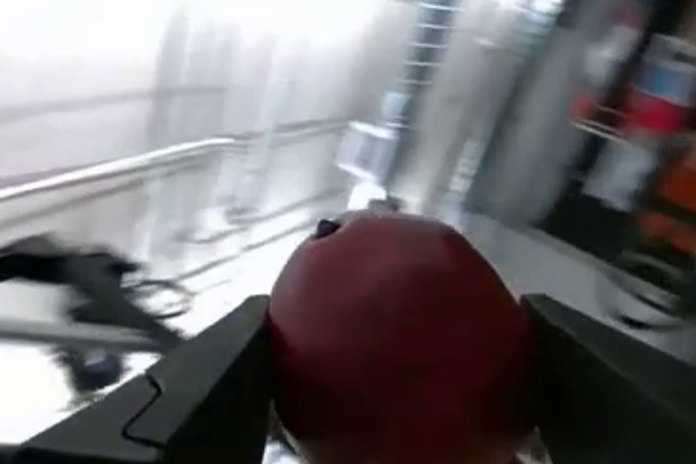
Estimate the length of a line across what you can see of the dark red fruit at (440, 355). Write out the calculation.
Actual span: about 4.0 cm
Endpoints: (274, 367), (534, 349)
Span in pixels = sqrt((534 - 274)^2 + (367 - 349)^2) = 261 px
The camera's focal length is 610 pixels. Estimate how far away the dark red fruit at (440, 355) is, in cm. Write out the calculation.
Depth = focal length * actual span / span in pixels = 610 * 4.0 / 261 = 9.3 cm
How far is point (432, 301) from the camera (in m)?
0.088
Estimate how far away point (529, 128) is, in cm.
367.2
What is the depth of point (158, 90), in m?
2.210
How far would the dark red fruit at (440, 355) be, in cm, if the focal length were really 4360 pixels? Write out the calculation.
Depth = focal length * actual span / span in pixels = 4360 * 4.0 / 261 = 66.8 cm
